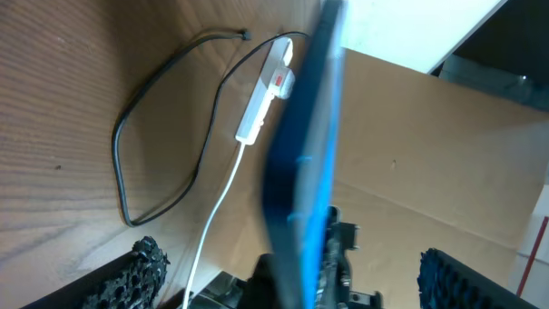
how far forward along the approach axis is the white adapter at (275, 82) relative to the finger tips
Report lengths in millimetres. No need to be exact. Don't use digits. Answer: four hundred forty-three millimetres
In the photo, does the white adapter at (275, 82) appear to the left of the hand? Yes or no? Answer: yes
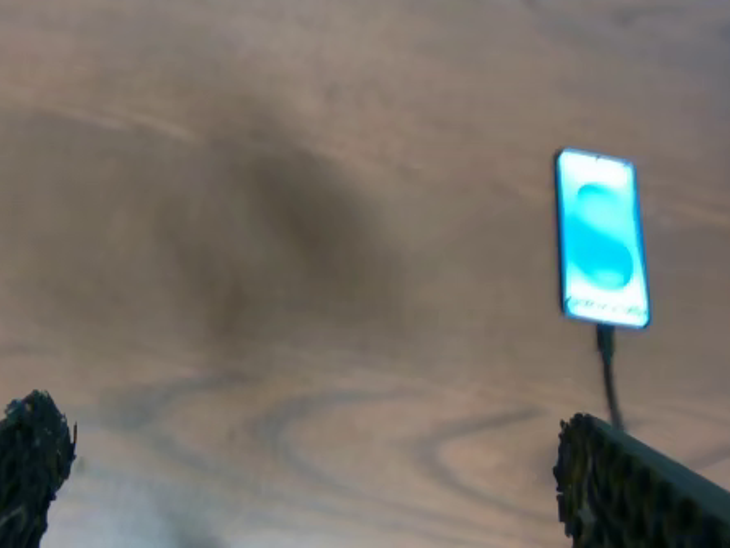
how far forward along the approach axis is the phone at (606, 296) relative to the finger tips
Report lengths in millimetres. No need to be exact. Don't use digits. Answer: three hundred five millimetres
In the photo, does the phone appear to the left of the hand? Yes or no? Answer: no
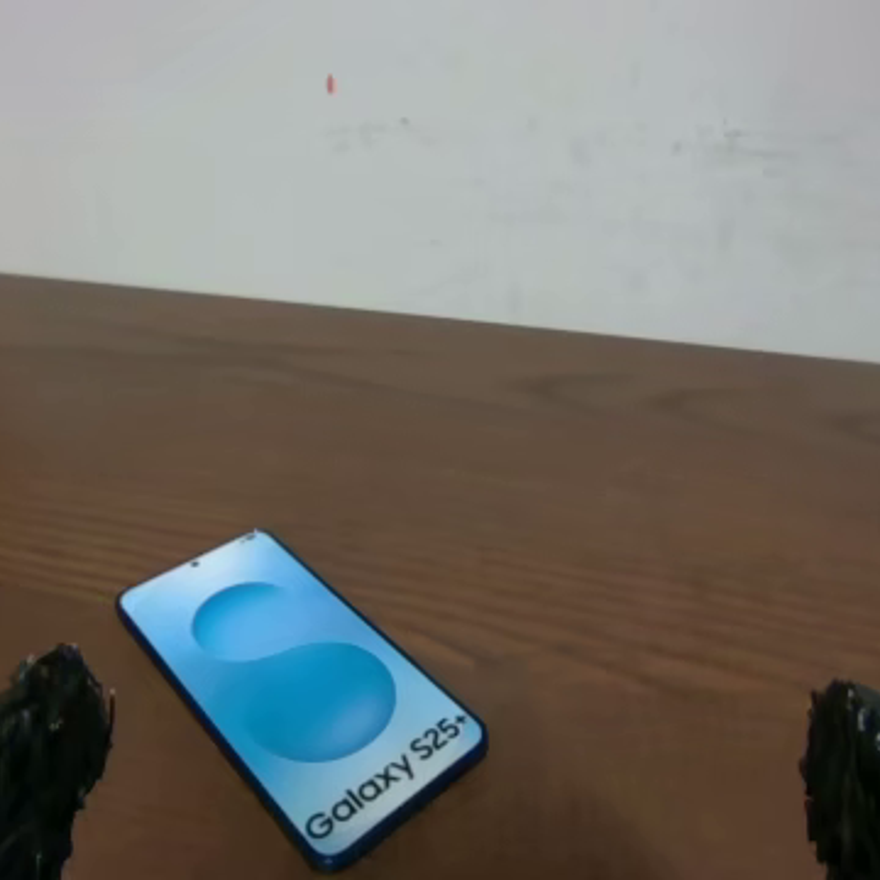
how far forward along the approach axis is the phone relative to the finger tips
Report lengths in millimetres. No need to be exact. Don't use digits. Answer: one hundred thirty-four millimetres
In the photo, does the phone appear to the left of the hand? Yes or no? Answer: yes
